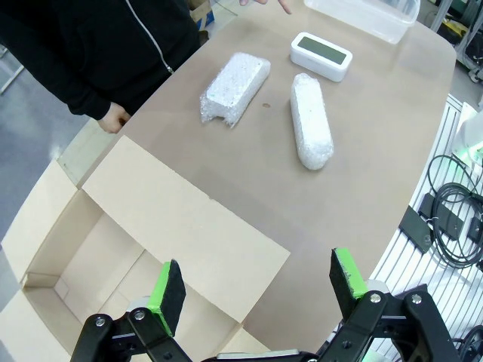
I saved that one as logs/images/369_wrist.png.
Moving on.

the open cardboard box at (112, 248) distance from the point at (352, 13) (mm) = 790
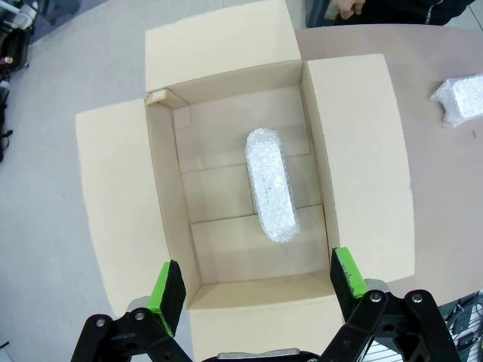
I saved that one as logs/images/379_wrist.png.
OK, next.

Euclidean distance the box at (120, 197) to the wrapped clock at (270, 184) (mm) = 228
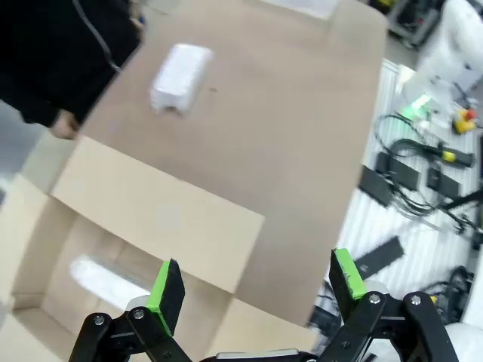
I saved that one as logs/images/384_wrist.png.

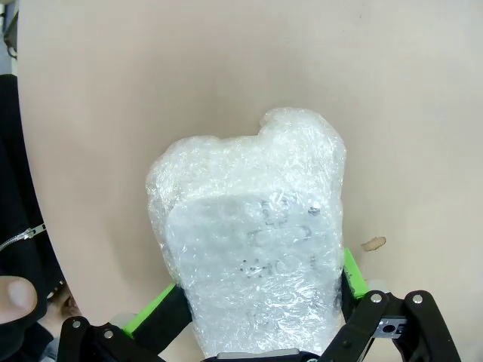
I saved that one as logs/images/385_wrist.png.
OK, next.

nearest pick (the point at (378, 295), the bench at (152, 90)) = point at (378, 295)
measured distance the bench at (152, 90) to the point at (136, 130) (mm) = 24
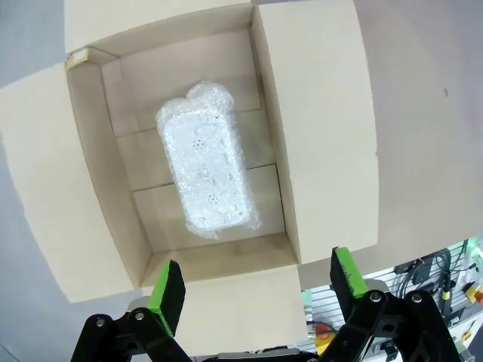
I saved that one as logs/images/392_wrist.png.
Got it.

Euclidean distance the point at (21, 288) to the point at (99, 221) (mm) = 588
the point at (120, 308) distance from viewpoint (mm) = 556
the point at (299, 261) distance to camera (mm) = 377
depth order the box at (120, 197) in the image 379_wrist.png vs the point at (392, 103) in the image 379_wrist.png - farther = box at (120, 197) in the image 379_wrist.png
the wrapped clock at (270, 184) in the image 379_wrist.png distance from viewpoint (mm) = 393
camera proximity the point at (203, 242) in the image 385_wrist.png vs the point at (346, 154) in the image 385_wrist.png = point at (203, 242) in the image 385_wrist.png
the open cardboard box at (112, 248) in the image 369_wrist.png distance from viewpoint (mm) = 486
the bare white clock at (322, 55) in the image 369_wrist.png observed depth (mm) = 534
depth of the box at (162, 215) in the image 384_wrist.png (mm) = 390
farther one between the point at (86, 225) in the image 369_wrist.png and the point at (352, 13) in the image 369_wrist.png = point at (352, 13) in the image 369_wrist.png
